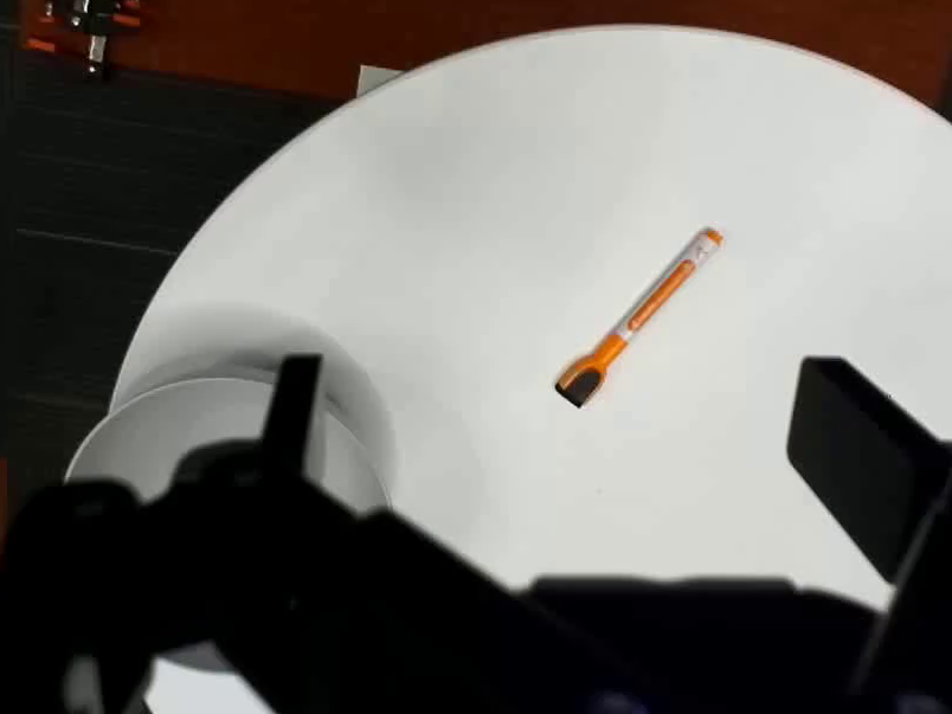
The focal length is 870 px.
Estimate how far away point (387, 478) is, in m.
0.508
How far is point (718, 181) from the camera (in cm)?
45.7
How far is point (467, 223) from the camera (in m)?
0.466
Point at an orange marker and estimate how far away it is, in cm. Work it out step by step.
Position in the image: (583, 378)
Opposite edges: (565, 396), (721, 236)
Size in pixels = sqrt((721 - 565)**2 + (396 - 236)**2) = 223 px
Real size ~ 11.9 cm
Depth = focal length * real size / size in pixels = 870 * 11.9 / 223 = 46.4 cm
